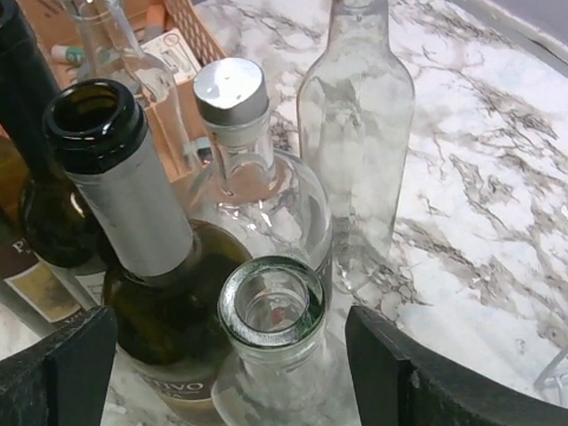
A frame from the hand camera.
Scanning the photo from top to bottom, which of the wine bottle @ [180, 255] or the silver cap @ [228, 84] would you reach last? the wine bottle
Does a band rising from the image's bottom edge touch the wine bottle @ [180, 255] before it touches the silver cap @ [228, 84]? yes
